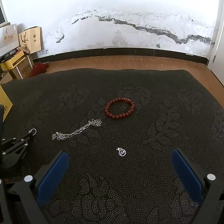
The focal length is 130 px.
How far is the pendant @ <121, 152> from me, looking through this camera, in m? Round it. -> Approx. 0.22m
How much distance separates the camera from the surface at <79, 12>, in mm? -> Approx. 1070mm
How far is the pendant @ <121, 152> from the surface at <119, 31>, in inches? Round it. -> Approx. 56in
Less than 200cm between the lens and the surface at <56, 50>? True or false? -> True
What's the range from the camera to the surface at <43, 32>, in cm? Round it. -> Approx. 121cm
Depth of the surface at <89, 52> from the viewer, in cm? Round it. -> Approx. 146cm
